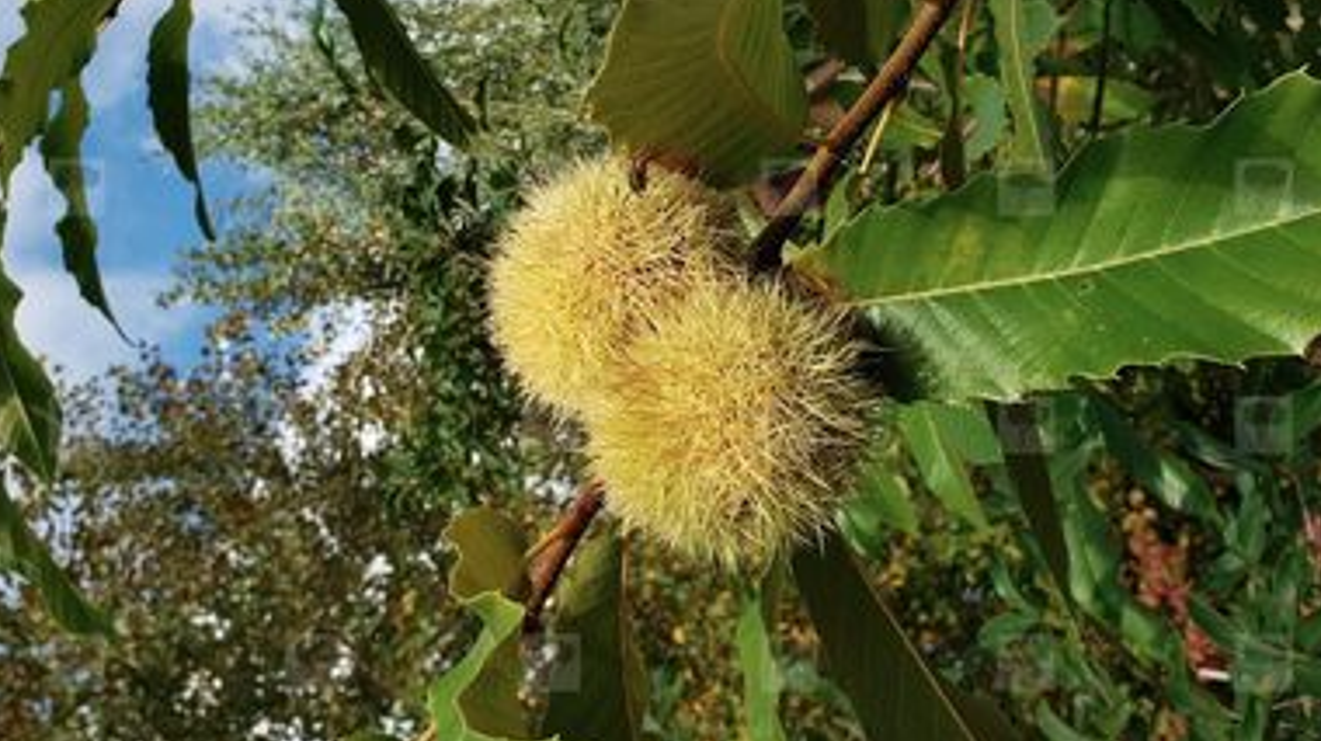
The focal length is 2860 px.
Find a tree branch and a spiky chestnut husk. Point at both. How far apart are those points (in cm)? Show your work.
Tree branch: pixel (759, 252), depth ≈ 72.8 cm
Spiky chestnut husk: pixel (735, 422), depth ≈ 71.7 cm
Gap in the image plane ≈ 4.3 cm
Depth gap = 72.8 - 71.7 = 1.1 cm
Distance = √(gap in the image plane² + depth gap²) = √(4.3² + 1.1²) = 4.4 cm
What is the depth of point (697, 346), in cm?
71.6
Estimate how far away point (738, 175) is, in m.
0.736
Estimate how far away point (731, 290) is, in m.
0.719
